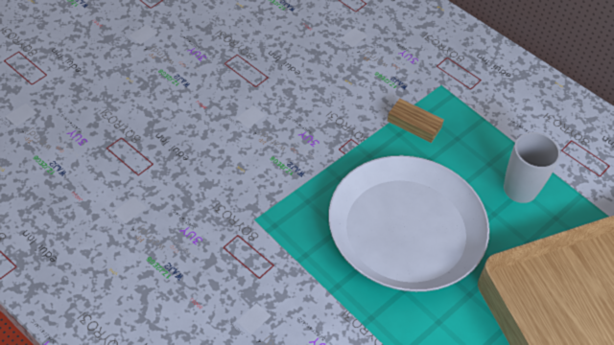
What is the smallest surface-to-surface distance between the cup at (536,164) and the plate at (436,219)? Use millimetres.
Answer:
42
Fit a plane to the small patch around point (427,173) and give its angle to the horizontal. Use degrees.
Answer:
40
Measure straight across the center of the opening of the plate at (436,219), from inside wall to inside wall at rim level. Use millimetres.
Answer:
173
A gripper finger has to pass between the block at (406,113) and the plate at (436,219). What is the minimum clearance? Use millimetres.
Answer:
46
